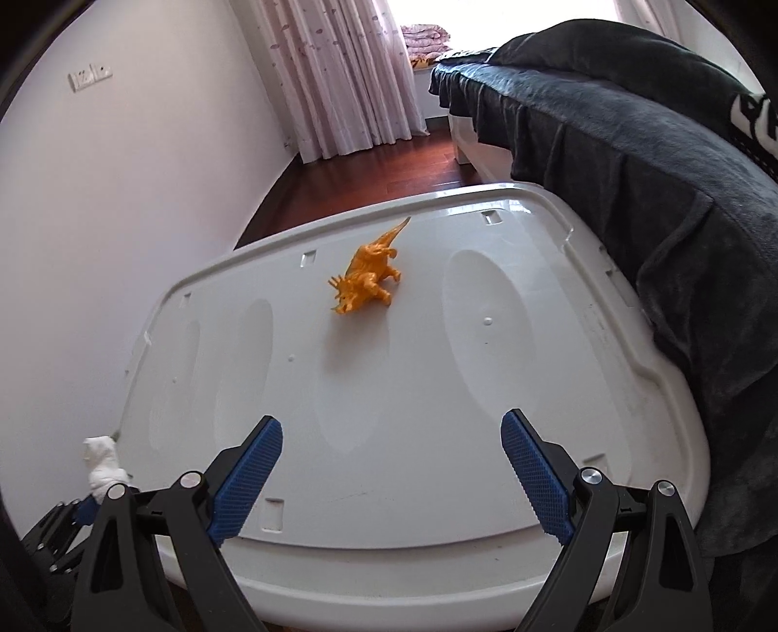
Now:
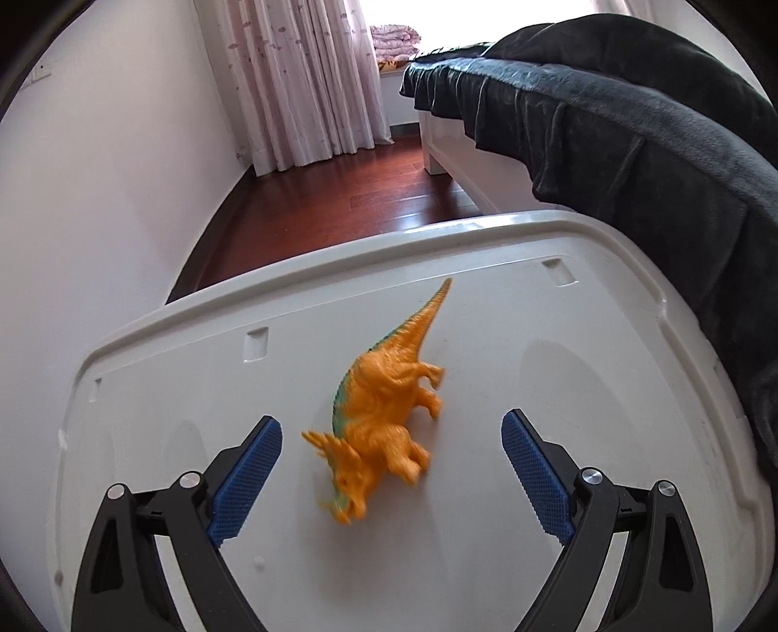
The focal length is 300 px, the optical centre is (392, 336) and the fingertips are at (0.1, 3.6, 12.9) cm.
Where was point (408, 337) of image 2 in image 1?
[384, 239]
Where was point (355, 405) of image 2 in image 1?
[354, 266]
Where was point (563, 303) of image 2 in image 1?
[488, 232]
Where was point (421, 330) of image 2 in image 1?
[391, 236]
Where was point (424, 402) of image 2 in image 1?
[391, 273]
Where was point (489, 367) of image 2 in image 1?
[431, 262]
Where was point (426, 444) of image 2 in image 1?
[389, 291]
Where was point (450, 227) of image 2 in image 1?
[429, 195]
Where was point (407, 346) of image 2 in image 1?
[383, 243]
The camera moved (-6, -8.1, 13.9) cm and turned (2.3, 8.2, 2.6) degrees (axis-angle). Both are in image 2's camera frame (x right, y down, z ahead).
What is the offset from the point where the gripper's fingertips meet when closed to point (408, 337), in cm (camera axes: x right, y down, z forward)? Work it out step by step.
Same point in image 1: (384, 239)
Lens distortion: too large to triangulate
Depth by eye ~ 14.1 cm
Right of the camera = (x - centre x) * depth / focal length = (408 - 392) * 14.1 / 300 = 0.8 cm
Down from the camera = (y - centre y) * depth / focal length = (337 - 336) * 14.1 / 300 = 0.0 cm
Offset = (right, down, depth) - fingertips = (0.8, 0.0, 14.1) - (0.1, 3.6, 12.9) = (0.7, -3.6, 1.2) cm
Between the fingers? no
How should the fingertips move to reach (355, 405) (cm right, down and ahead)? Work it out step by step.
Same point in image 1: (354, 266)
Lens distortion: small
With the camera's turn undone = (354, 266) rotated by (-2.3, -8.2, -2.6) degrees = (307, 280)
Parallax in y = 280 - 405 = -125 px
Pixels from centre = 280 - 336 = -56 px
Depth = (focal length * move down - pixels from centre * move ahead) / parallax = (300 * (-8.1) - (-56) * 13.9) / (-125) = (-2430 - (-778.4)) / (-125) = -1651.6 / (-125) = 13.2 cm
Right of the camera = (x - centre x) * depth / focal length = (355 - 392) * 13.2 / 300 = -1.6 cm
Down from the camera = (y - centre y) * depth / focal length = (405 - 336) * 13.2 / 300 = 3.0 cm
Offset = (right, down, depth) - fingertips = (-1.6, 3.0, 13.2) - (0.1, 3.6, 12.9) = (-1.7, -0.6, 0.3) cm
Between the fingers? yes
